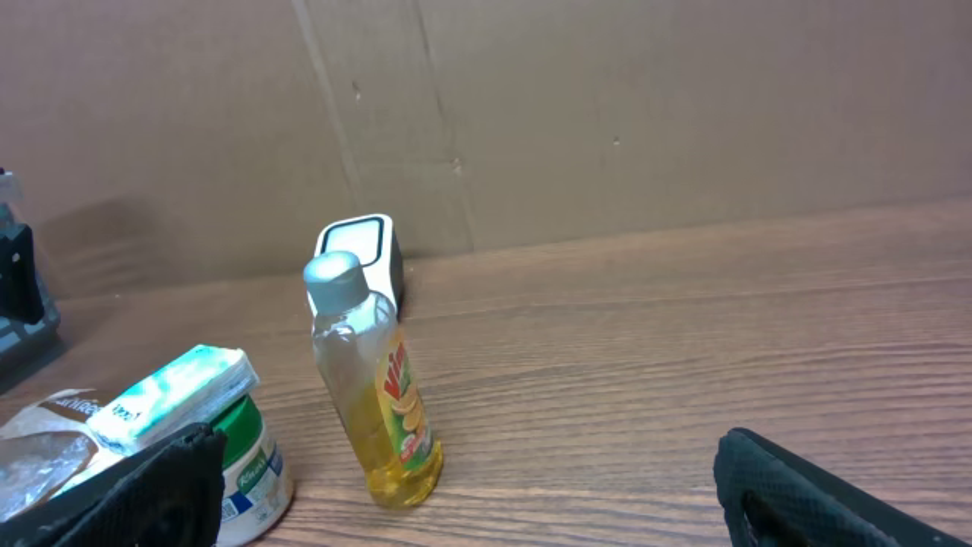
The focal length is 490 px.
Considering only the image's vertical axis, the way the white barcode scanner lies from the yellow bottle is up.
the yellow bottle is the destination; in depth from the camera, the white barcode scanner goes closer
